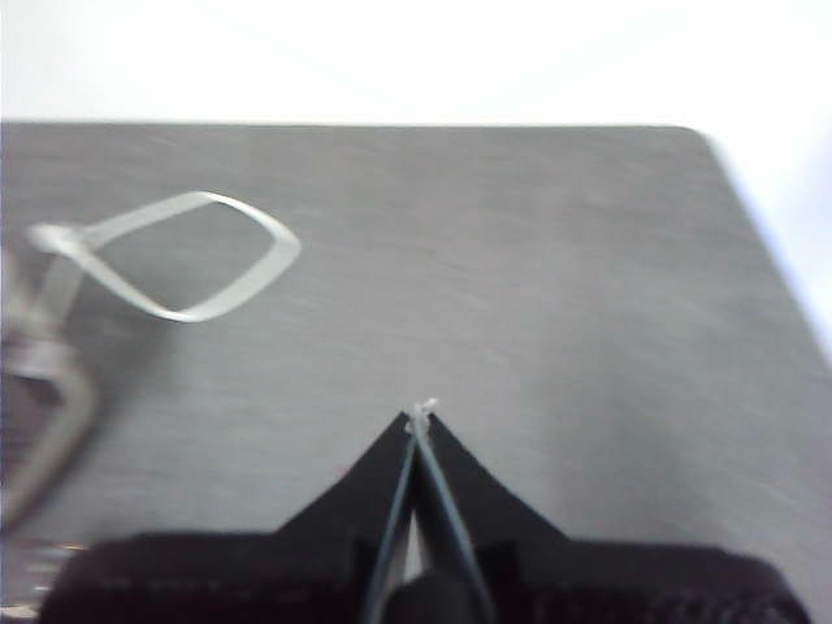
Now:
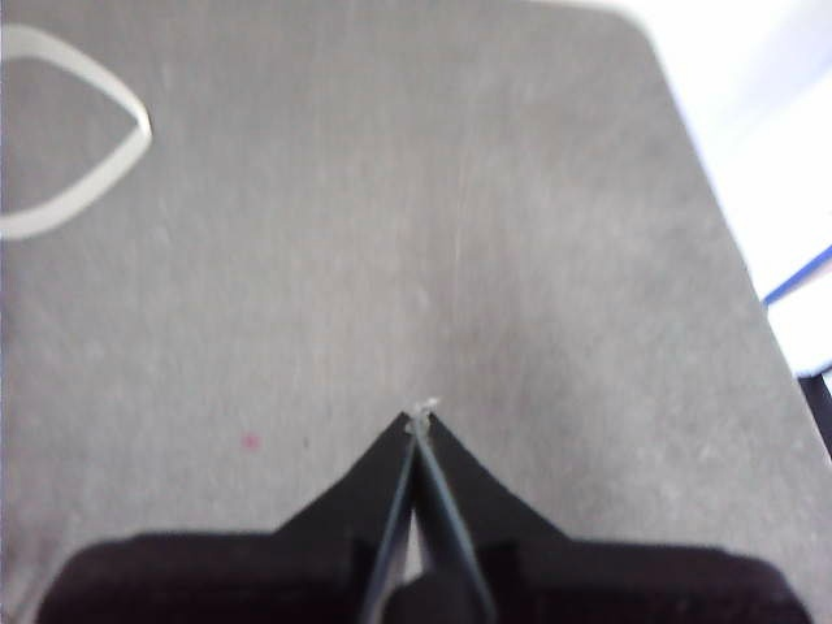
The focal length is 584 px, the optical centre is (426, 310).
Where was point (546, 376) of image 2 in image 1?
[611, 426]
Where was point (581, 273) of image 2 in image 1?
[646, 340]
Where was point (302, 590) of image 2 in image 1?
on the gripper
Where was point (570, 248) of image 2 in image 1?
[635, 320]
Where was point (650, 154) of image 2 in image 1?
[716, 240]
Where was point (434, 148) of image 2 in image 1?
[513, 244]
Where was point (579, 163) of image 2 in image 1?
[645, 250]
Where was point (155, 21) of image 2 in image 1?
[302, 166]
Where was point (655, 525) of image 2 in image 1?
hidden
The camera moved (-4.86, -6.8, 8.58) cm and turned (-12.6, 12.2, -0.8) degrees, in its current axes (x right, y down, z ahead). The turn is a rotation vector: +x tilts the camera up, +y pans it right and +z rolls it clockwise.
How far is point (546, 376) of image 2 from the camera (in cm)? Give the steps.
In image 1: (611, 426)
Lens distortion: small
With the camera's turn undone = (611, 426) rotated by (12.6, -12.2, 0.8) degrees = (478, 295)
Parallax in y = 295 - 376 = -81 px
Pixels from centre = 295 - 310 = -15 px
Depth = (focal length · move down - pixels from centre · move ahead) / parallax = (584 · (-6.8) - (-15) · 8.58) / (-81) = (-3971.2 - (-128.7)) / (-81) = -3842.5 / (-81) = 47.4 cm
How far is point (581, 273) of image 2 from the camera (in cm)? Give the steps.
In image 1: (646, 340)
Lens distortion: small
With the camera's turn undone = (646, 340) rotated by (12.6, -12.2, 0.8) degrees = (514, 214)
Parallax in x = 514 - 581 = -67 px
Pixels from centre = 514 - 426 = 88 px
Depth = (focal length · move right - pixels from centre · move ahead) / parallax = (584 · (-4.86) - 88 · 8.58) / (-67) = (-2838.24 - 755.04) / (-67) = -3593.28 / (-67) = 53.6 cm
